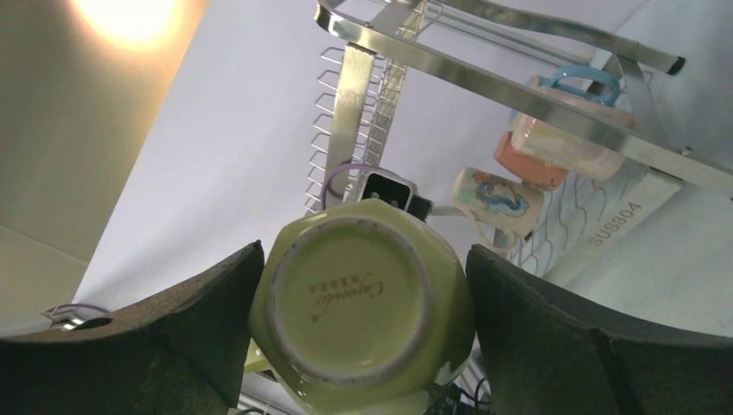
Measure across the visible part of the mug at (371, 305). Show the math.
Physical span: about 7.0 cm
Endpoints: (251, 308), (471, 304)
Span in pixels = sqrt((471 - 251)^2 + (308 - 304)^2) = 220 px
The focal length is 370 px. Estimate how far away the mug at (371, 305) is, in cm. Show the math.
Depth = focal length * physical span / span in pixels = 370 * 7.0 / 220 = 11.8 cm
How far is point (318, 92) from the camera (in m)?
0.923
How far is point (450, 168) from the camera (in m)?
0.891
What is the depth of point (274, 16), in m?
0.944
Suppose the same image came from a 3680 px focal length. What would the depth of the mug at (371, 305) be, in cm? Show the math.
Depth = focal length * physical span / span in pixels = 3680 * 7.0 / 220 = 117.1 cm
